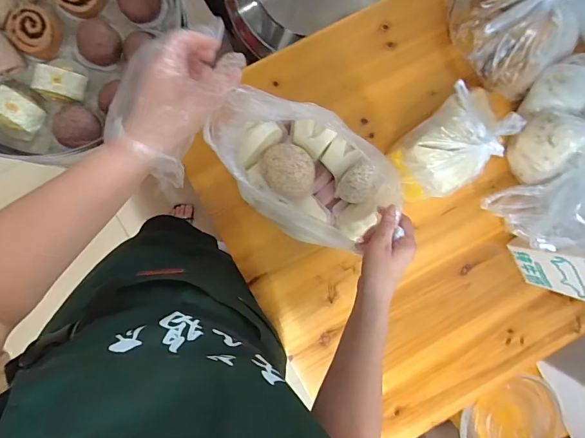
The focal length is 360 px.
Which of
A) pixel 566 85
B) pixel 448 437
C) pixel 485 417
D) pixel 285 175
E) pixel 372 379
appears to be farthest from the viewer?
pixel 448 437

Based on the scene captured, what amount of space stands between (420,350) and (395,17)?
615mm

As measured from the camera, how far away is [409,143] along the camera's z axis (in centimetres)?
57.7

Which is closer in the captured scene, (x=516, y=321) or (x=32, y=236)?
(x=32, y=236)

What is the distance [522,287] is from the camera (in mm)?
715

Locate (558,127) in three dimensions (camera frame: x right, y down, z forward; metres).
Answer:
(0.416, -0.143, 0.568)

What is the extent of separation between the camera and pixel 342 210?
605 millimetres

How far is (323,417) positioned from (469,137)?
1.428 feet

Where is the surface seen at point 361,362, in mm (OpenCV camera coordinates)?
(80, 168, 424)

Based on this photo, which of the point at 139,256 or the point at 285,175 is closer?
the point at 285,175

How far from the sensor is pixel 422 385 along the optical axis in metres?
0.714

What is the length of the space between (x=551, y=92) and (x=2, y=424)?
757mm

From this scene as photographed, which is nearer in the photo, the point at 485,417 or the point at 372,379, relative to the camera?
the point at 372,379

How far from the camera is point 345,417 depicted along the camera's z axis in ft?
1.363

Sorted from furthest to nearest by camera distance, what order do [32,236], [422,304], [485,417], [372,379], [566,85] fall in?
[485,417]
[422,304]
[566,85]
[372,379]
[32,236]

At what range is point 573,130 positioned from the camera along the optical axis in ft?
1.841

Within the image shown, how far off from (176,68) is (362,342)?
352mm

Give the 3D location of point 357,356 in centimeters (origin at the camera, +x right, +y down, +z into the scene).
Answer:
(7.7, 16.2, 42.8)

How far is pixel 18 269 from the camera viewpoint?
30.4cm

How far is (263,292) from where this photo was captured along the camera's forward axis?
64.7 cm

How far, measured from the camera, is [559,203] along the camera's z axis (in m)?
0.587

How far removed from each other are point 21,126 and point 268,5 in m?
0.669

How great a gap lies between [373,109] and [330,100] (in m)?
0.078
